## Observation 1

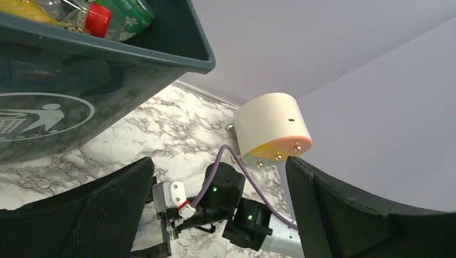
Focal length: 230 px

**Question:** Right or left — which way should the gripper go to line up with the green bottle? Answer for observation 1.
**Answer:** Left

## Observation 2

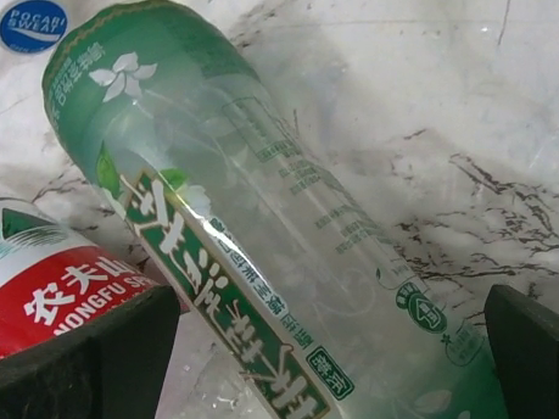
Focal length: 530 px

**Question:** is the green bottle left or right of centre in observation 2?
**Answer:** Right

